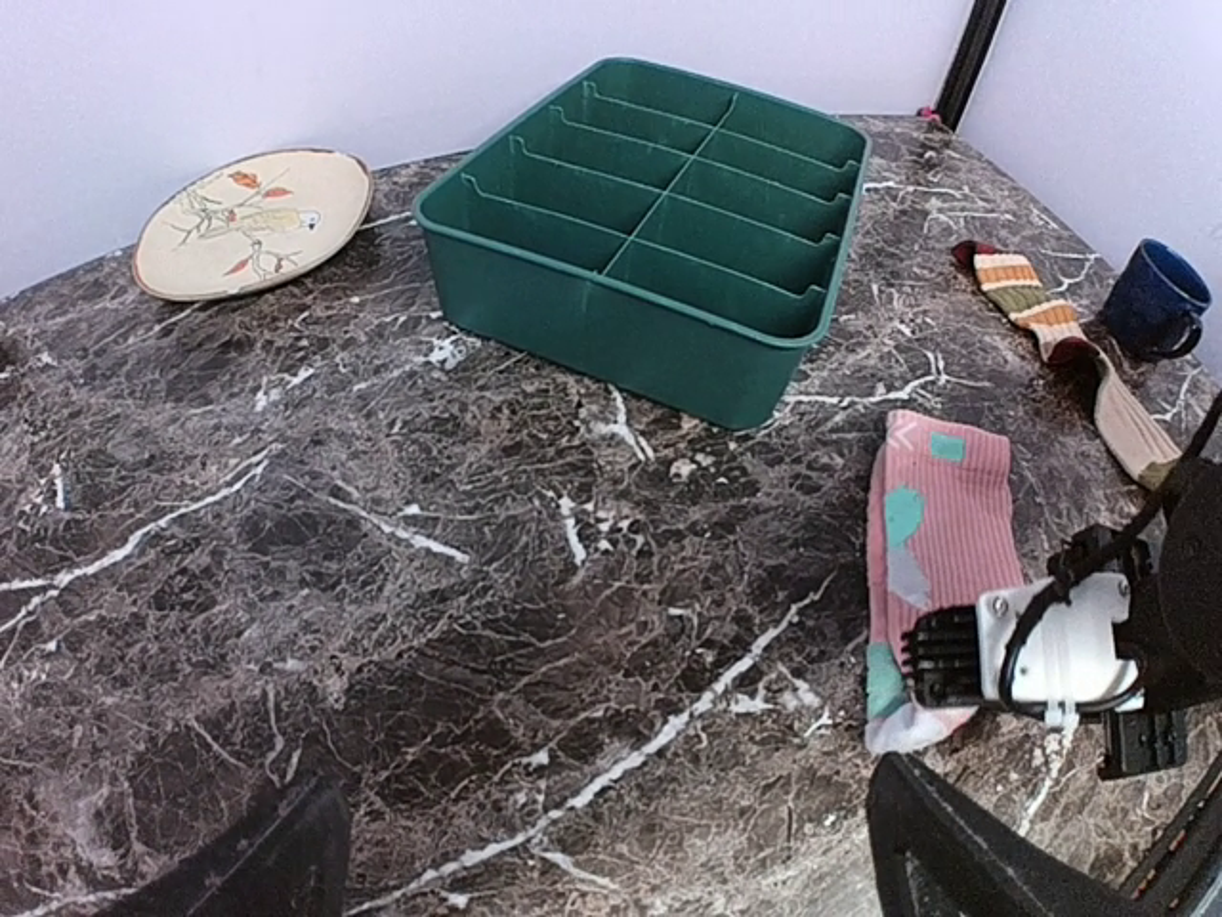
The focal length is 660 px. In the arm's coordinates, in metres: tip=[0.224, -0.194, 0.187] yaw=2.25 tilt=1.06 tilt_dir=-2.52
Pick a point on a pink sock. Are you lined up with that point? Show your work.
Pink sock: at (940, 520)
Spot straight below the gripper: (566, 852)
Error right in the image ~ 0.197 m
Error up in the image ~ 0.150 m
Image right, in the arm's axes = (cos(yaw), sin(yaw)) = (cos(2.25), sin(2.25)) = (-0.628, 0.778)
Image up, in the arm's axes = (-sin(yaw), cos(yaw)) = (-0.778, -0.628)
Move = error right * image right + error up * image up = 0.197 * (-0.628, 0.778) + 0.150 * (-0.778, -0.628) = (-0.240, 0.059) m
Goal = tip + move = (0.224, -0.194) + (-0.240, 0.059) = (-0.016, -0.135) m
Distance to move = sqrt((-0.240)**2 + 0.059**2) = 0.247 m
Lined up (within 0.02 m)? 0.247 >= 0.02, so no
